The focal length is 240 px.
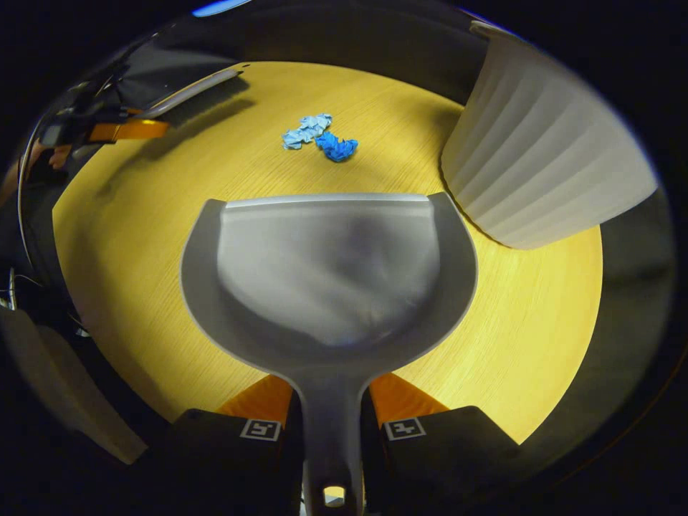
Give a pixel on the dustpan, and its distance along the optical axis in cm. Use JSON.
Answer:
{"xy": [329, 272], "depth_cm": 17.3}

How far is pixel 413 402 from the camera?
8.3cm

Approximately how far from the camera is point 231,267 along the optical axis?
17.0 centimetres

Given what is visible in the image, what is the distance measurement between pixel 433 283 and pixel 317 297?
0.089 meters

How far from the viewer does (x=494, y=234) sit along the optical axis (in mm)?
194

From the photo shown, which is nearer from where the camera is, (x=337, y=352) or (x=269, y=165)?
(x=337, y=352)

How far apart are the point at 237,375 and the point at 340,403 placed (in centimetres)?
12.4

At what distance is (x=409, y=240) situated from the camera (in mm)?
180

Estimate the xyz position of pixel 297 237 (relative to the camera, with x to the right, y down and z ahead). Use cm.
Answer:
(-3.8, -1.9, 18.2)

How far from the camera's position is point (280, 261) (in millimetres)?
175

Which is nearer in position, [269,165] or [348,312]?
[348,312]

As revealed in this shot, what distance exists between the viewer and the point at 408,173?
237mm

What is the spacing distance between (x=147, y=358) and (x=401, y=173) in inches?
14.38

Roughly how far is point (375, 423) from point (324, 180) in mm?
234

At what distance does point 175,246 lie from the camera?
0.646ft

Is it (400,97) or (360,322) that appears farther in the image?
(400,97)

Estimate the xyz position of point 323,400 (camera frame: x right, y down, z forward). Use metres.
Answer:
(-0.008, 0.077, 0.089)

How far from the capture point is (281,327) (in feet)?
0.507
